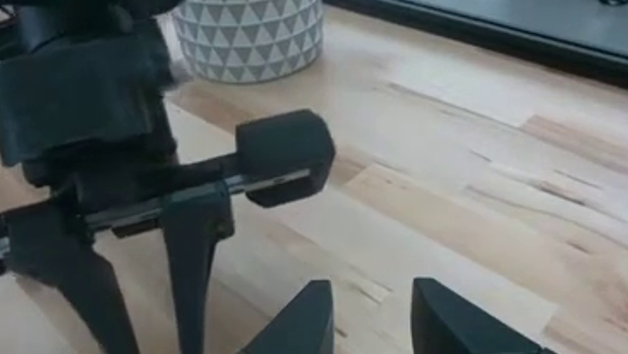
- camera-nearest of the spot at pixel <436, 102> and the spot at pixel <266, 275>: spot at pixel <266, 275>
- the spot at pixel <254, 71>/the spot at pixel <332, 222> closer to camera: spot at pixel <332, 222>
- the spot at pixel <611, 200> depth (from camera) (centimeters): 33
- measured depth of the spot at pixel <225, 140> (centimeters): 42
- distance from camera to the spot at pixel <450, 217> (centimeters): 33
- Euclidean distance the spot at pixel <436, 102> to the spot at pixel <450, 217> (centimeters): 13
- distance between the spot at pixel <332, 222> and the spot at pixel <611, 200> (centimeters): 17
